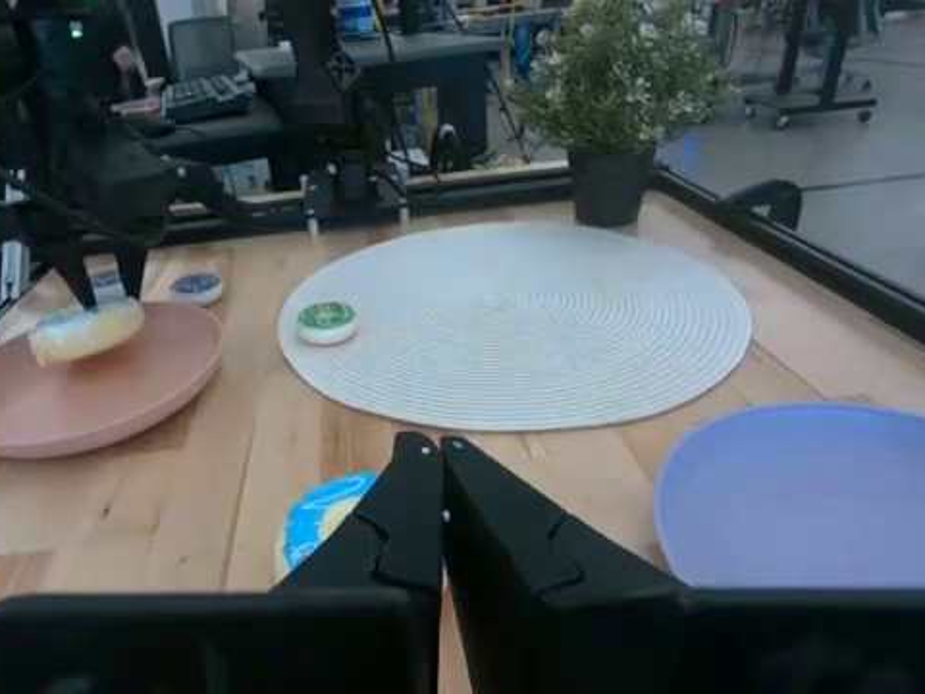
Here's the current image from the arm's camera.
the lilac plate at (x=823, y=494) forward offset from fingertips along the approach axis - 161 mm.
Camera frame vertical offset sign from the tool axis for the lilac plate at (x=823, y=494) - Down.
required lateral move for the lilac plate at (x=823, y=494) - Right.
